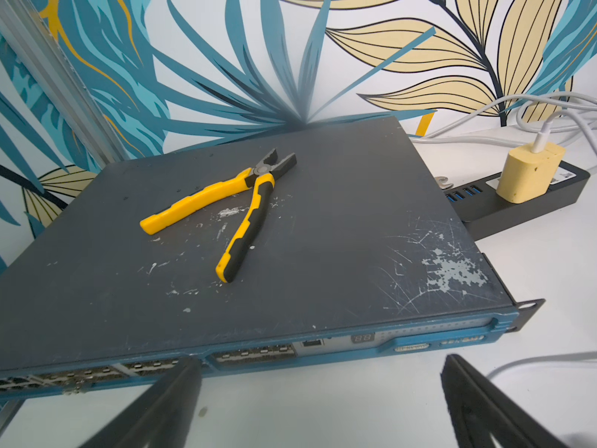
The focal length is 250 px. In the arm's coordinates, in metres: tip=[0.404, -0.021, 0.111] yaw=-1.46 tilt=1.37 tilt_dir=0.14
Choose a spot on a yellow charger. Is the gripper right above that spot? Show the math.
Yellow charger: at (528, 174)
Where the gripper would land: (338, 442)
Error right in the image ≈ 0.186 m
Error up in the image ≈ 0.158 m
Image right, in the arm's axes = (cos(yaw), sin(yaw)) = (cos(-1.46), sin(-1.46)) = (0.111, -0.994)
Image up, in the arm's axes = (-sin(yaw), cos(yaw)) = (0.994, 0.111)
Move = error right * image right + error up * image up = 0.186 * (0.111, -0.994) + 0.158 * (0.994, 0.111) = (0.178, -0.167) m
Target = tip + move = (0.404, -0.021) + (0.178, -0.167) = (0.582, -0.188) m
Length of the move = sqrt(0.178^2 + (-0.167)^2) = 0.244 m
Lined up (within 0.02 m)? 0.244 >= 0.02, so no
